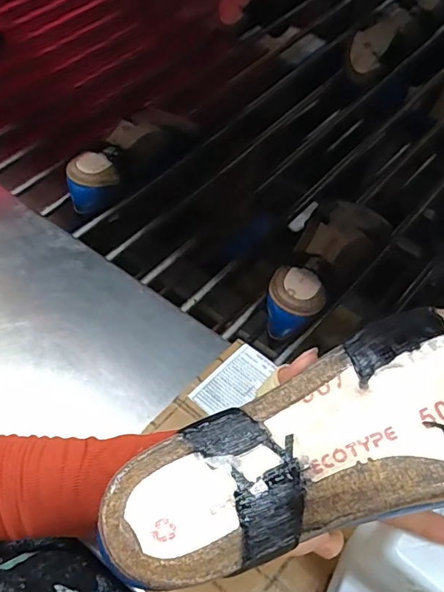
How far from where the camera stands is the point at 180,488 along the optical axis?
0.639 feet

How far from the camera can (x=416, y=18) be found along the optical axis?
0.964 meters

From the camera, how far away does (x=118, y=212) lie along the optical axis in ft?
2.382

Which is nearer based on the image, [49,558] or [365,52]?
[49,558]

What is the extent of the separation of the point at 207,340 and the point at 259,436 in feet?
0.971

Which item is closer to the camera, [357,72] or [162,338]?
[162,338]

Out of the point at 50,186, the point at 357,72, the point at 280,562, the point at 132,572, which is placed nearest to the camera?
the point at 132,572

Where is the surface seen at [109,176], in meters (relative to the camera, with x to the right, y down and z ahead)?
(-0.152, -0.149, 0.675)

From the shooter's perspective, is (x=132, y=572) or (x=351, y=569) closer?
(x=132, y=572)

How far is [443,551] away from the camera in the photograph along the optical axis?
26.0 centimetres

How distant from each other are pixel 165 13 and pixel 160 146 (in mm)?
518

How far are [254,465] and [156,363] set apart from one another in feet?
0.941

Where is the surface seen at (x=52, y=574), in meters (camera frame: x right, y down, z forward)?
(-0.159, 0.260, 0.399)

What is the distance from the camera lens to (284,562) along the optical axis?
35.6cm

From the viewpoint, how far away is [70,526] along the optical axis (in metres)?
0.312

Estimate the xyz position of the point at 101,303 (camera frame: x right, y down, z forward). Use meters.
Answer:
(-0.135, 0.014, 0.530)

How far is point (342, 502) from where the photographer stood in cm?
19.7

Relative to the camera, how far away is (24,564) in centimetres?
39.6

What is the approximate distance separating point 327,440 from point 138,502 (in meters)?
0.085

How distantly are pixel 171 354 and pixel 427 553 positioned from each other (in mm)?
291

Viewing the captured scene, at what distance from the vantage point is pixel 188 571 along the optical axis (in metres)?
0.180

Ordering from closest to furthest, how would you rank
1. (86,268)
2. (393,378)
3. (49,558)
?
(393,378), (49,558), (86,268)

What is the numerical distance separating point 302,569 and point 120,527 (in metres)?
0.236
